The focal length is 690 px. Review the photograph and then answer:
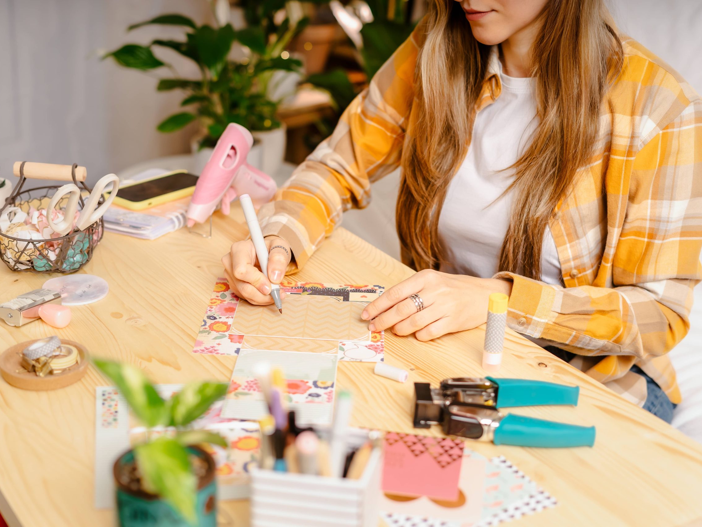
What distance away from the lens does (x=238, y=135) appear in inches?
45.1

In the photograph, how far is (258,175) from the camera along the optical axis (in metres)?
1.26

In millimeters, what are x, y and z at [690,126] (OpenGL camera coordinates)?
(470, 189, -963)

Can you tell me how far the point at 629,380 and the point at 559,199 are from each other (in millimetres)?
303

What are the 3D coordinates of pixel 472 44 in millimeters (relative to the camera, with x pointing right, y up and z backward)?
(205, 370, -1175)

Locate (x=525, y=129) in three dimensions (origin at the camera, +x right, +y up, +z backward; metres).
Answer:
(0.28, 0.22, -1.12)

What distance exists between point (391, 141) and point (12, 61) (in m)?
1.58

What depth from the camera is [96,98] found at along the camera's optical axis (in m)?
2.55

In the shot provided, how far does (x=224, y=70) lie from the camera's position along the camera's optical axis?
7.58 ft

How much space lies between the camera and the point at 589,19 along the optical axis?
1.00m

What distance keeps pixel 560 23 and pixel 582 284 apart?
1.30ft

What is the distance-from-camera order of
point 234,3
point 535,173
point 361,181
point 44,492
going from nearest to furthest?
point 44,492 → point 535,173 → point 361,181 → point 234,3

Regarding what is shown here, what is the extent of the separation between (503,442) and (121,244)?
70 cm

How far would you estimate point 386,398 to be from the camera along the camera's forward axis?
75 centimetres

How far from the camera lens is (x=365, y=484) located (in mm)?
482

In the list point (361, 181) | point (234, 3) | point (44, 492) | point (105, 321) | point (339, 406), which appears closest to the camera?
point (339, 406)

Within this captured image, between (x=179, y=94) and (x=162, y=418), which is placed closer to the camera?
(x=162, y=418)

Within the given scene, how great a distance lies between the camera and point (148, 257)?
106 centimetres

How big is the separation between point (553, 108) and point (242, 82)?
4.89ft

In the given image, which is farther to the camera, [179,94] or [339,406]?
[179,94]

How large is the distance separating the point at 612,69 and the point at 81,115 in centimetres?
205

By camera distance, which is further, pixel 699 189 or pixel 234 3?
pixel 234 3

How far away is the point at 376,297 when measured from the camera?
97 cm
